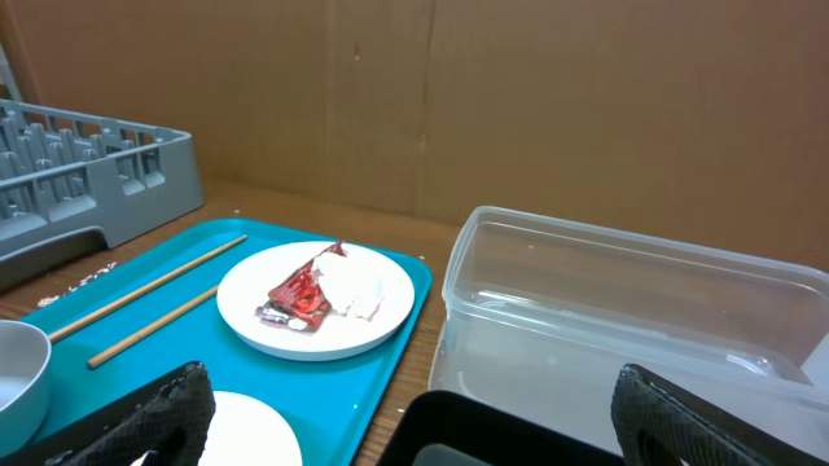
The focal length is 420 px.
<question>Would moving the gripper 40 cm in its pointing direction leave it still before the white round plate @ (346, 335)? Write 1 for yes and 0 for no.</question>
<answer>0</answer>
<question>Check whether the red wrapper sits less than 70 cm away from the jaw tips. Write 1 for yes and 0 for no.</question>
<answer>1</answer>
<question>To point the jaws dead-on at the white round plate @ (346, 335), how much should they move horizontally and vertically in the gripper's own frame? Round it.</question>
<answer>left: 6 cm, then down: 17 cm</answer>
